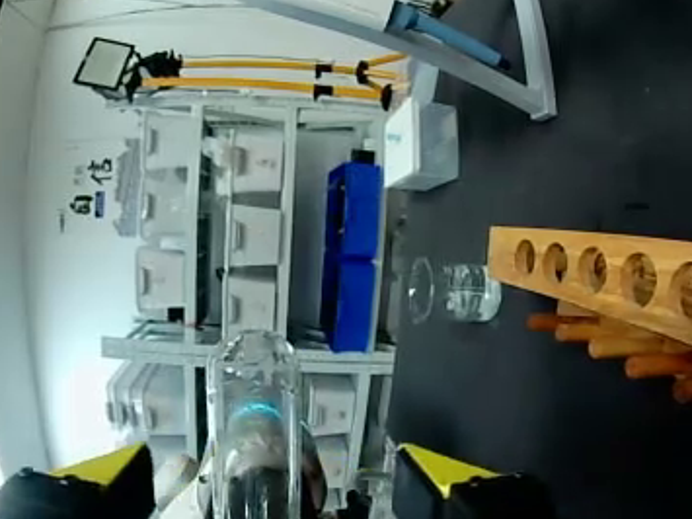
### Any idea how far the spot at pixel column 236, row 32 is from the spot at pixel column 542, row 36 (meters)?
2.36 metres

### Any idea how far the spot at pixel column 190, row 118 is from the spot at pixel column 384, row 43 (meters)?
1.65 metres

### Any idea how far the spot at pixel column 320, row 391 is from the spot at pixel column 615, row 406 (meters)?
1.80 metres

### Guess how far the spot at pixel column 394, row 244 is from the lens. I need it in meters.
2.26 metres

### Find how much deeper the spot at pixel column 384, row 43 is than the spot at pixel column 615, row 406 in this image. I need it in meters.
0.07 metres

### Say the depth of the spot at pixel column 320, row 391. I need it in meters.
1.91 metres

